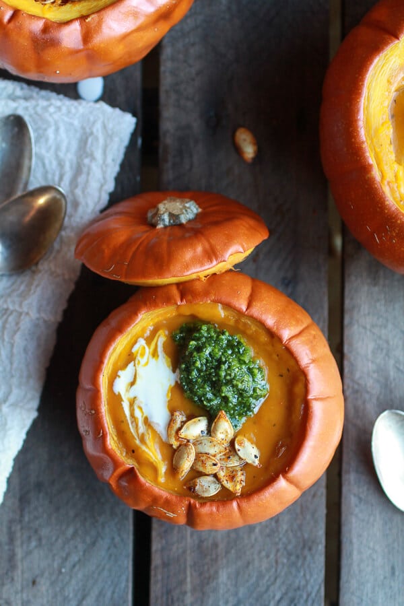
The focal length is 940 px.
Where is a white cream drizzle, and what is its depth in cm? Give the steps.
Location: (147, 394)
Edge pixels: (142, 338), (159, 479)
Size in pixels = sqrt((159 - 142)**2 + (479 - 338)**2) = 142 px
Physical size ~ 8.2 cm
Distance from the camera = focal length * physical size / size in pixels = 940 * 8.2 / 142 = 54.3 cm
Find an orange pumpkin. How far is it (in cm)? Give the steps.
Location: (246, 310)
Edge pixels: (79, 425), (337, 377)
Size in pixels = sqrt((337 - 79)**2 + (425 - 377)**2) = 262 px
Physical size ~ 14.7 cm
Distance from the camera = focal length * physical size / size in pixels = 940 * 14.7 / 262 = 52.7 cm
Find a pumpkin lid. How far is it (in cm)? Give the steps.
Location: (169, 237)
Edge pixels: (76, 248), (266, 227)
Size in pixels = sqrt((266 - 76)**2 + (248 - 227)**2) = 191 px
Physical size ~ 10.8 cm
Distance from the camera = focal length * physical size / size in pixels = 940 * 10.8 / 191 = 53.2 cm
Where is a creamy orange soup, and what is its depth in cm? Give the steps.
Location: (172, 398)
Edge pixels: (103, 384), (305, 412)
Size in pixels = sqrt((305 - 103)**2 + (412 - 384)**2) = 204 px
Physical size ~ 11.7 cm
Distance from the camera = focal length * physical size / size in pixels = 940 * 11.7 / 204 = 53.9 cm
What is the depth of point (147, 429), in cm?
54.0
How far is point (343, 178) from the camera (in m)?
0.55
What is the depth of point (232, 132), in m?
0.61
